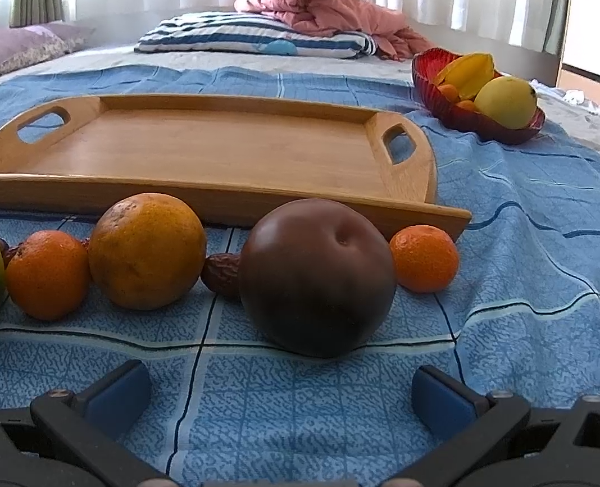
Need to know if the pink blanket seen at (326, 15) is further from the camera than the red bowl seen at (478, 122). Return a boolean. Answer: true
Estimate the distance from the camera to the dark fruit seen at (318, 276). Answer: ~14.4 centimetres
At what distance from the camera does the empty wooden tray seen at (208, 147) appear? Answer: ~33.7 centimetres
